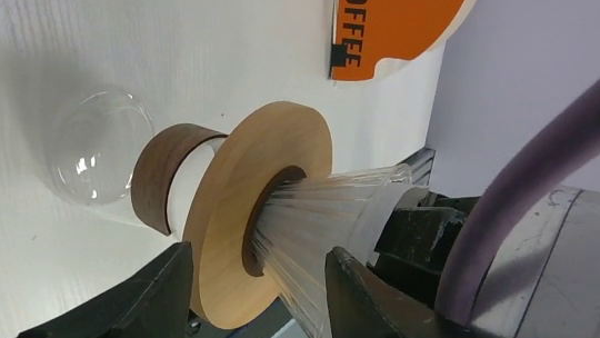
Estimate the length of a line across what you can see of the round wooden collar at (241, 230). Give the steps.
True span ~ 10.9 cm
Edge pixels: (204, 317), (297, 105)
Span in the image = sqrt((297 - 204)**2 + (317 - 105)**2) = 232 px
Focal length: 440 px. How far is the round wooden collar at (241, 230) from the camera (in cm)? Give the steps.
Distance = focal length * true span / span in the image = 440 * 10.9 / 232 = 20.7 cm
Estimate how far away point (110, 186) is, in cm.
31.4
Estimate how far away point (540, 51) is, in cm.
70.7
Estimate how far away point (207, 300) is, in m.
0.200
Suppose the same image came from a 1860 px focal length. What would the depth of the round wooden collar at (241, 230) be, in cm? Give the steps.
Distance = focal length * true span / span in the image = 1860 * 10.9 / 232 = 87.4 cm
